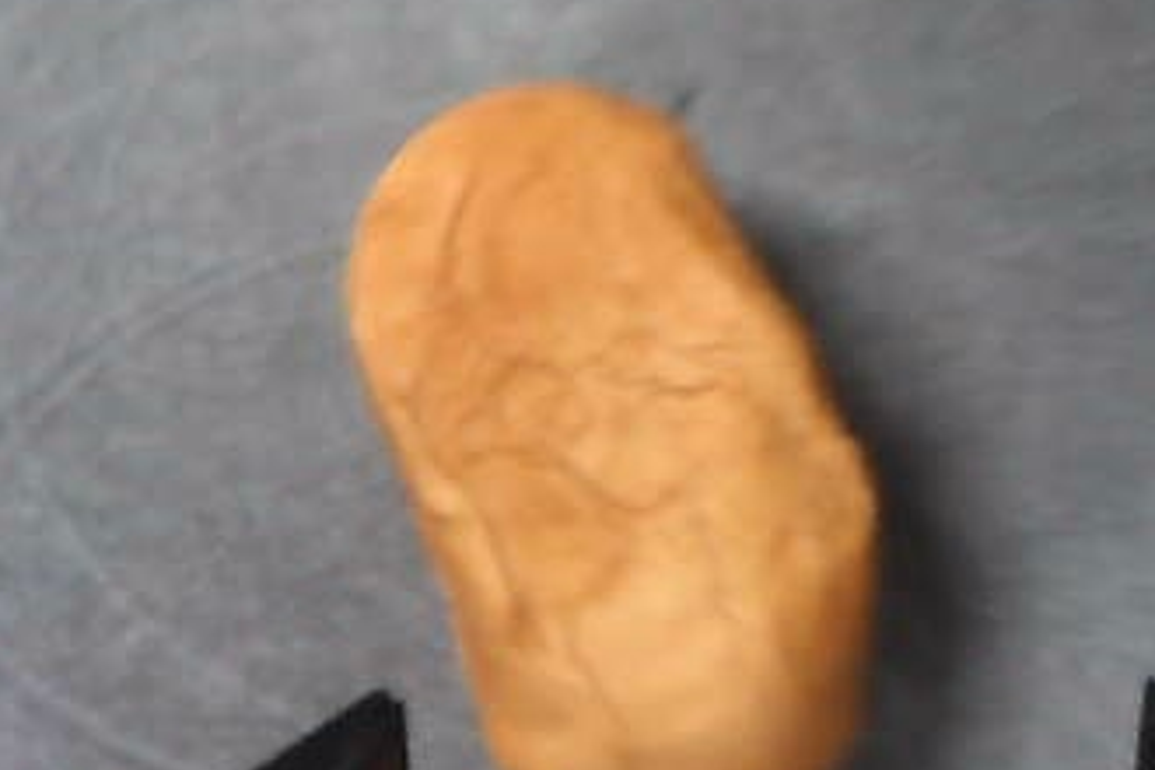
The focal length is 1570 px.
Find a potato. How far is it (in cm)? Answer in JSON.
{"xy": [610, 467], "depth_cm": 16.6}
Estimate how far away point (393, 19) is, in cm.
23.3
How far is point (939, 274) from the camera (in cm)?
22.1
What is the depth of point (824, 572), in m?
0.17
